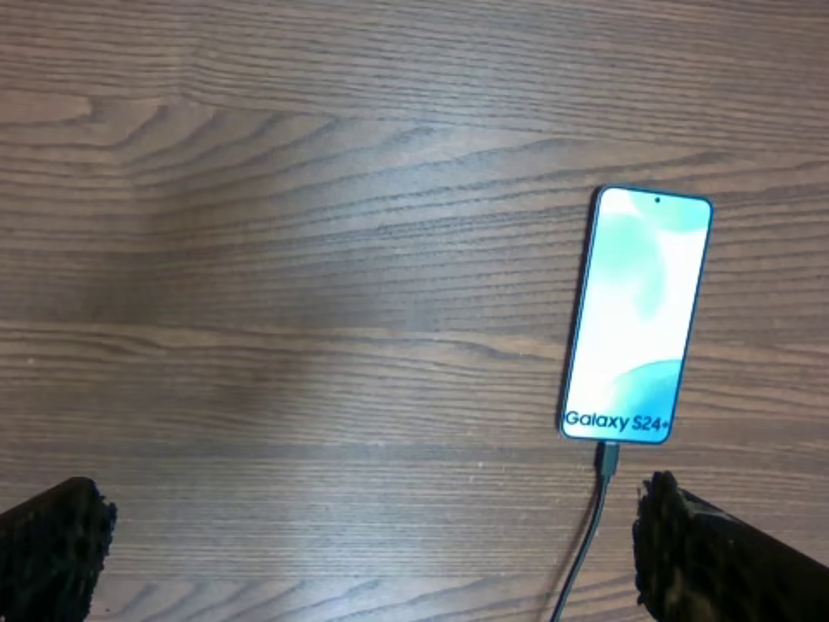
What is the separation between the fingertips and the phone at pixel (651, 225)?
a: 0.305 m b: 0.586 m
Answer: a
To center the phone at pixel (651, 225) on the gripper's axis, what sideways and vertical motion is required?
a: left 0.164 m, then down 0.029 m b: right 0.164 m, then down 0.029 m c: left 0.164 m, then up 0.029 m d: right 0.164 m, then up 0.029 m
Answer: b
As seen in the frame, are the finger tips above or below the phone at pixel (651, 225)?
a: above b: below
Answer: b
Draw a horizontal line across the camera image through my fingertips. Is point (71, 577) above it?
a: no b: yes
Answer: a
